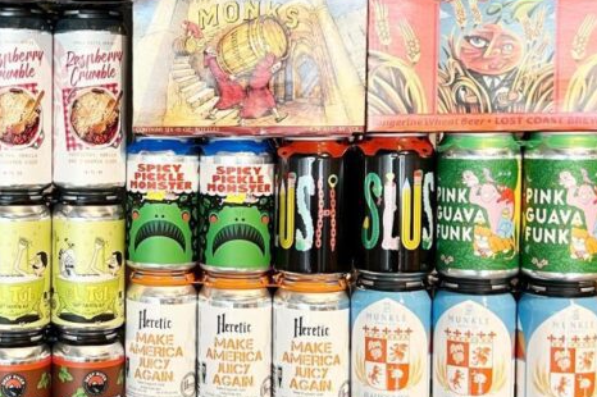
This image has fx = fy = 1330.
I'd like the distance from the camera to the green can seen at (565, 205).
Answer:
1.112 meters
